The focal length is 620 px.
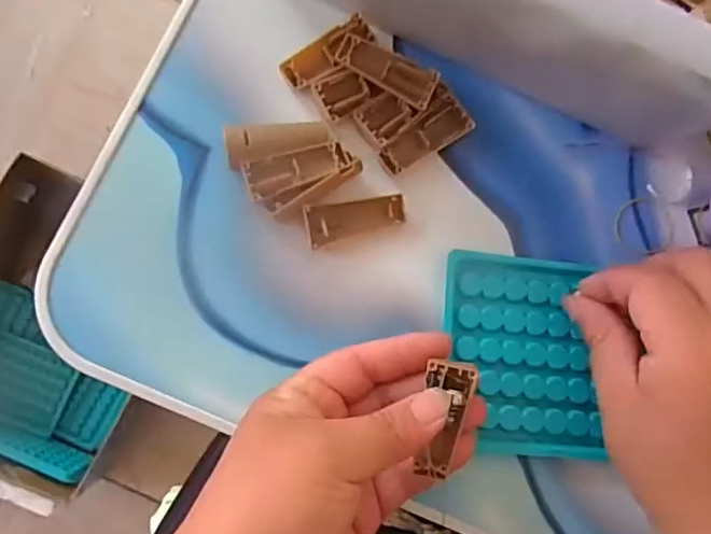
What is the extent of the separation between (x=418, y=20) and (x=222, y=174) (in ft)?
0.415

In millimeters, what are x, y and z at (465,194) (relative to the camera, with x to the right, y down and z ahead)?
(56, -37, 316)

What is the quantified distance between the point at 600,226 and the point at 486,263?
0.223 ft

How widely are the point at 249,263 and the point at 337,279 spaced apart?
0.044 m

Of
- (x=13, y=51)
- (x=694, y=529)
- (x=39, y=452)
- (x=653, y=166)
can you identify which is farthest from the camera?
(x=13, y=51)

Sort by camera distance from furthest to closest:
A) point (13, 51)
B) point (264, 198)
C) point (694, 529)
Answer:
point (13, 51), point (264, 198), point (694, 529)

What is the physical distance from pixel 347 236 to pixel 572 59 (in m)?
0.131

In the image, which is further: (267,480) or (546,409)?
(546,409)

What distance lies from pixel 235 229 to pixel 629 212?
0.674 ft

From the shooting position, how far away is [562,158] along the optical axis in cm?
32.8

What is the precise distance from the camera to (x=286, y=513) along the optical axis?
8.21 inches

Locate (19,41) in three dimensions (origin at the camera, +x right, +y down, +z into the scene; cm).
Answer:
(-44.2, -29.7, 81.8)

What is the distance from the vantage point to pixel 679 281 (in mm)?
256

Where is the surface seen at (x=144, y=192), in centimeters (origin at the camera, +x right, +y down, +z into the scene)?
(-10.3, -3.7, 30.4)

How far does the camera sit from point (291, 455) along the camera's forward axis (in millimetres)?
218

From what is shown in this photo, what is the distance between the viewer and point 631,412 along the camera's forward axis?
253mm

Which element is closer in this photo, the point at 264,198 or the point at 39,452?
the point at 264,198

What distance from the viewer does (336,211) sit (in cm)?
30.4

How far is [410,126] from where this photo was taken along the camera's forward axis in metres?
0.311

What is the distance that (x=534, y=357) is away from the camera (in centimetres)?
30.5

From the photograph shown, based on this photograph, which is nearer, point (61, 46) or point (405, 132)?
point (405, 132)

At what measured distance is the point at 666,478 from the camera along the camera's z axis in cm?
24.4

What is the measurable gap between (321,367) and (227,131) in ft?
0.393
